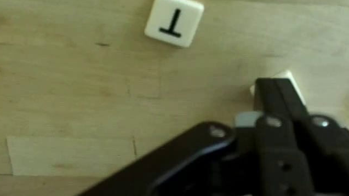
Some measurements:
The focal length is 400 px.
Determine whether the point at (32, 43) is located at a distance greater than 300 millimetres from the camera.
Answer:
No
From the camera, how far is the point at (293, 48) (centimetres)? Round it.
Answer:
16 centimetres
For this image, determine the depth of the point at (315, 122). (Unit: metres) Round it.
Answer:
0.13 metres
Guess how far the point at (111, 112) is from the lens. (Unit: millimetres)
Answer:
182 millimetres
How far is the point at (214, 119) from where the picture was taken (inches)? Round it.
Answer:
7 inches
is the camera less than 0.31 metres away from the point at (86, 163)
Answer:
Yes
